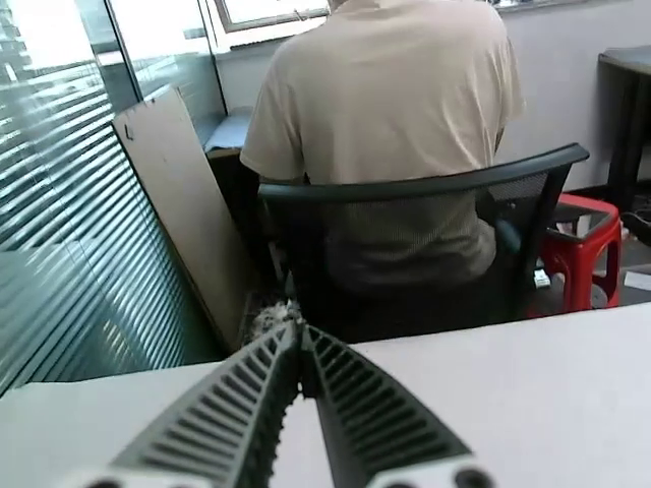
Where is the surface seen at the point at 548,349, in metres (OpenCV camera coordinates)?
(0.242, 0.119, 0.507)

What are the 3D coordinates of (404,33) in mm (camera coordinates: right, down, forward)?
(118, -322, 713)

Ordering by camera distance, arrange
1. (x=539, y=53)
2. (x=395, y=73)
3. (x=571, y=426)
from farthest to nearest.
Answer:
(x=539, y=53), (x=395, y=73), (x=571, y=426)

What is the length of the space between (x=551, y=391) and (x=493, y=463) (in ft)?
0.328

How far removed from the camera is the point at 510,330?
54.1cm

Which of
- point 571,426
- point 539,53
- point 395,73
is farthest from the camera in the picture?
point 539,53

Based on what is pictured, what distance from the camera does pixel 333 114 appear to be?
2.421ft

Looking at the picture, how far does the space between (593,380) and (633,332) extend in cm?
8.4

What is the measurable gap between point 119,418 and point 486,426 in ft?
1.430

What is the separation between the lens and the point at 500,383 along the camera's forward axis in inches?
19.08

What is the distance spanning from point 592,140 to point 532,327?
1933mm

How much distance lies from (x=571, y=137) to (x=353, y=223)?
177.8cm

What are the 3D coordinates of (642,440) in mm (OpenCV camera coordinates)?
(275, 175, 399)

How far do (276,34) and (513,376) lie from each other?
1834 mm

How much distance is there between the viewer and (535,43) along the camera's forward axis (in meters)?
1.941

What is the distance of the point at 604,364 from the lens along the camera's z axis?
0.473 metres

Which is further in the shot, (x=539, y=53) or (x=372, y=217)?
(x=539, y=53)

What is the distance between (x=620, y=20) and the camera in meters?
1.876

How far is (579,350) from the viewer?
1.628ft

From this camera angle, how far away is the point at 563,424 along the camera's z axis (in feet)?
1.415

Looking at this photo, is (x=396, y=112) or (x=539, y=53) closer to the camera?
(x=396, y=112)

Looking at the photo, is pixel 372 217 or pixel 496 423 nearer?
pixel 496 423

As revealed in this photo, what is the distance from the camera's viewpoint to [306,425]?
49.8cm
